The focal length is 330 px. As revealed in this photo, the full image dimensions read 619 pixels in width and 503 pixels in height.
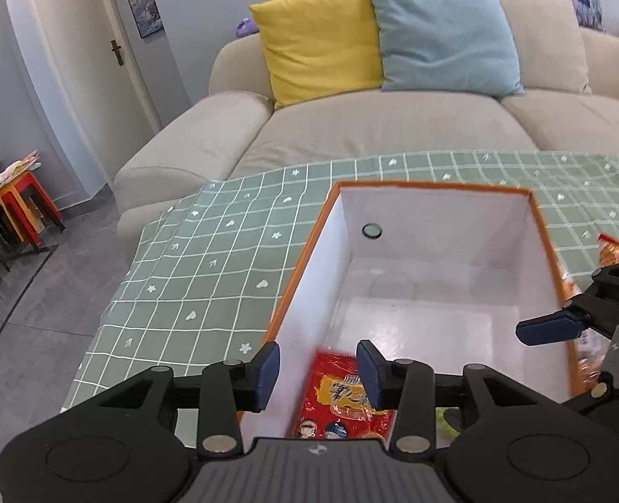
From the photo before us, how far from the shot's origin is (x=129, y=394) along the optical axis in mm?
79

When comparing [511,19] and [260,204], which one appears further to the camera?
[511,19]

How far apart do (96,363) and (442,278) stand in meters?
0.47

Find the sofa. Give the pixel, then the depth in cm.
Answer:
[404, 121], 70.2 cm

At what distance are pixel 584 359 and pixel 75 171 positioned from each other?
2.41 m

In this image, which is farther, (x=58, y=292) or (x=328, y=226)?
(x=58, y=292)

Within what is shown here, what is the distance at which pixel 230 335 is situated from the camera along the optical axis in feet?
1.21

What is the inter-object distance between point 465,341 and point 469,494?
292mm

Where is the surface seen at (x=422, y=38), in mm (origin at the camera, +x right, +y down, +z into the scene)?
(321, -629, 775)

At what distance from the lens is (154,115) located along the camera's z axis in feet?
8.13

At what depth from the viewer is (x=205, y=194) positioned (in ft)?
2.15

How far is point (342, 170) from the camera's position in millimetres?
604

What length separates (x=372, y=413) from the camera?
0.790ft

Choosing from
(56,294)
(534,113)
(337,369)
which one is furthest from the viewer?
(56,294)

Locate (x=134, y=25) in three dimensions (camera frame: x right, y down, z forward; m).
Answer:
(-1.405, -1.835, 1.904)

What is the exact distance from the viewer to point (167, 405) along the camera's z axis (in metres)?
0.08

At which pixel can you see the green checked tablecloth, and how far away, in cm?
[193,267], 48.1 cm

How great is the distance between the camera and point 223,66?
1.09 meters

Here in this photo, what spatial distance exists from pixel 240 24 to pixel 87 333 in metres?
1.37
